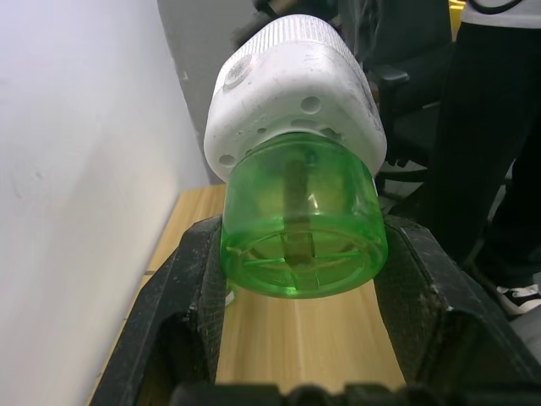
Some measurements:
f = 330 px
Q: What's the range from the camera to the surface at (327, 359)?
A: 280 millimeters, roughly.
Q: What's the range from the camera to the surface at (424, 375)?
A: 65 millimeters, roughly.
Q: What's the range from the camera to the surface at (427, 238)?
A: 75 millimeters, roughly.
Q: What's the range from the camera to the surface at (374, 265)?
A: 79 millimeters, roughly.
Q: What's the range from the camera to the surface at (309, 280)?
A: 84 millimeters, roughly.
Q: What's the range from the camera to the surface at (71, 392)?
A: 278 millimeters, roughly.
